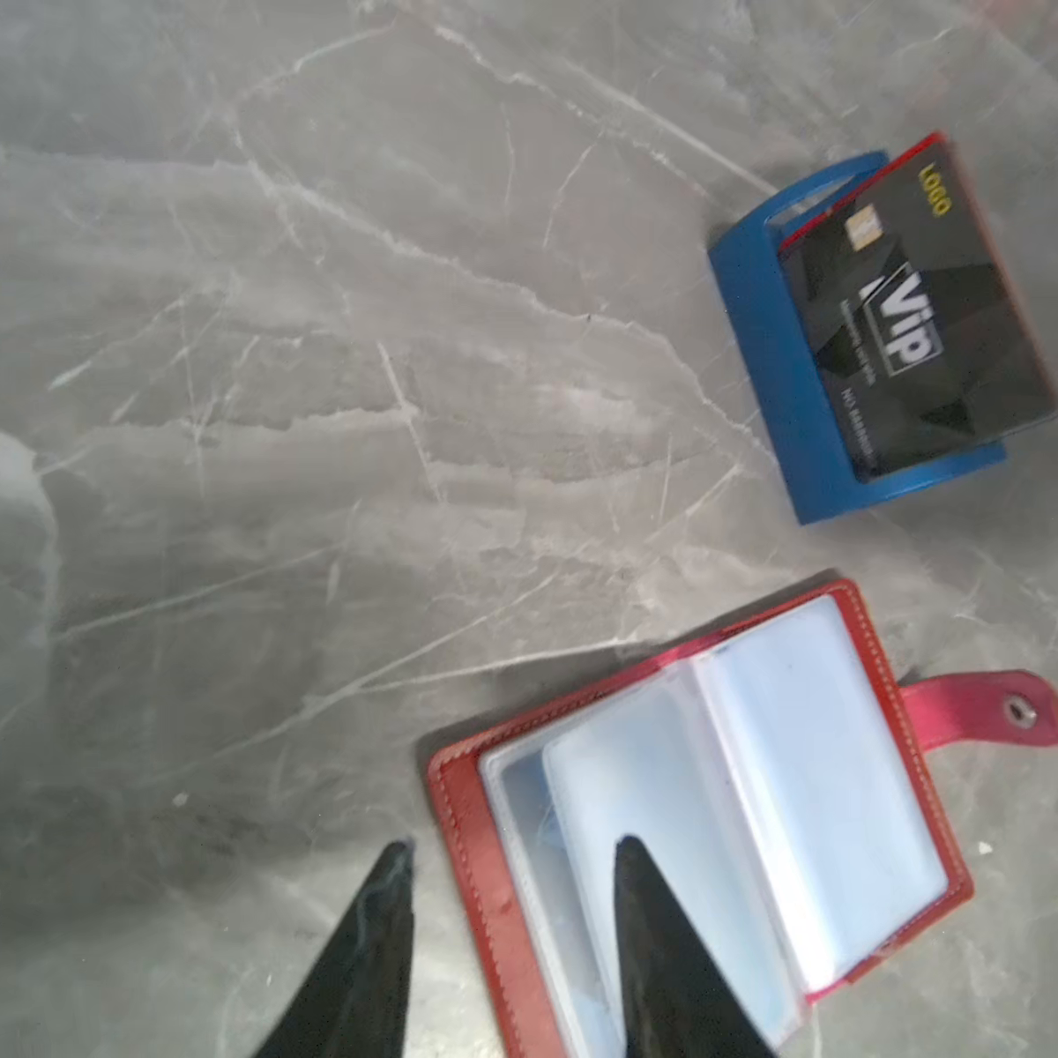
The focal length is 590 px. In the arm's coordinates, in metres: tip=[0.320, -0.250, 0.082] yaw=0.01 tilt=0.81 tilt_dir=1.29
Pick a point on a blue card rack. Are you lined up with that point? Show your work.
Blue card rack: pixel (825, 490)
Spot straight below the gripper: (454, 809)
Gap right in the image ≈ 0.125 m
Gap up in the image ≈ 0.092 m
Image right, in the arm's axes = (cos(yaw), sin(yaw)) = (cos(0.01), sin(0.01)) = (1.000, 0.010)
Image up, in the arm's axes = (-sin(yaw), cos(yaw)) = (-0.010, 1.000)
Move = gap right · image right + gap up · image up = 0.125 · (1.000, 0.010) + 0.092 · (-0.010, 1.000) = (0.124, 0.093) m
Target = tip + move = (0.320, -0.250) + (0.124, 0.093) = (0.444, -0.157) m
Length of the move = √(0.124² + 0.093²) = 0.155 m
Lined up (within 0.02 m)? 0.155 ≥ 0.02, so no
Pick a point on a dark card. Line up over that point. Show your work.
Dark card: pixel (931, 368)
Spot straight below the gripper: (454, 809)
Gap right in the image ≈ 0.142 m
Gap up in the image ≈ 0.121 m
Image right, in the arm's axes = (cos(yaw), sin(yaw)) = (cos(0.01), sin(0.01)) = (1.000, 0.010)
Image up, in the arm's axes = (-sin(yaw), cos(yaw)) = (-0.010, 1.000)
Move = gap right · image right + gap up · image up = 0.142 · (1.000, 0.010) + 0.121 · (-0.010, 1.000) = (0.141, 0.122) m
Target = tip + move = (0.320, -0.250) + (0.141, 0.122) = (0.461, -0.128) m
Length of the move = √(0.141² + 0.122²) = 0.186 m
Lined up already (within 0.02 m)? 0.186 ≥ 0.02, so no
